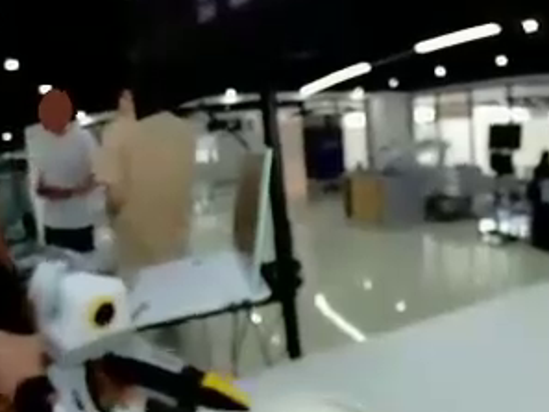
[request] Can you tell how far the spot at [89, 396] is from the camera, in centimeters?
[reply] About 25.7 centimeters from the camera.
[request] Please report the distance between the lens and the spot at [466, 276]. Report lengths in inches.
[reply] The spot at [466, 276] sits about 134.2 inches away.
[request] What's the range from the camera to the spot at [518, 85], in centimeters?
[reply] 459.3 centimeters from the camera.
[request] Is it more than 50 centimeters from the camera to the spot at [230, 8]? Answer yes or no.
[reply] Yes.
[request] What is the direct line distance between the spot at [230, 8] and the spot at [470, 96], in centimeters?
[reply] About 538.7 centimeters apart.
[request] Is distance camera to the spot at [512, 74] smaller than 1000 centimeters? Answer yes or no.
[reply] Yes.
